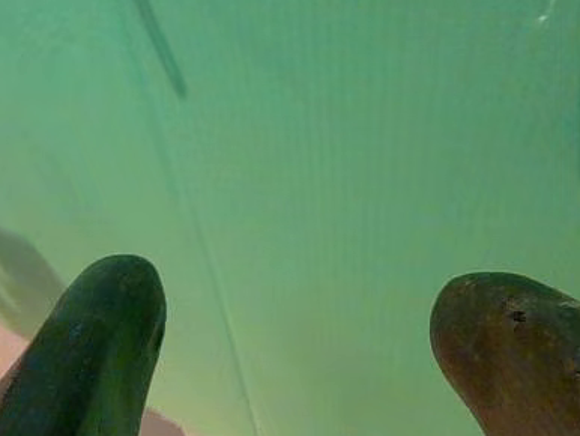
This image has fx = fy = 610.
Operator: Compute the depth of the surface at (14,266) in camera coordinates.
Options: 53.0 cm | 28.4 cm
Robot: 28.4 cm
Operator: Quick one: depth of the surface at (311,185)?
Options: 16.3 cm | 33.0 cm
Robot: 16.3 cm
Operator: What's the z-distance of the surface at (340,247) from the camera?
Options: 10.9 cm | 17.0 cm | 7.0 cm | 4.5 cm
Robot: 17.0 cm
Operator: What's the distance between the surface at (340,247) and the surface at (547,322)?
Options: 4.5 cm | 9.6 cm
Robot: 9.6 cm
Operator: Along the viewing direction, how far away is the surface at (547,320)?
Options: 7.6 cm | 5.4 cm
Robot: 7.6 cm
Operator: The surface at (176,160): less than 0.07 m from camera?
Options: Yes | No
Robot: No
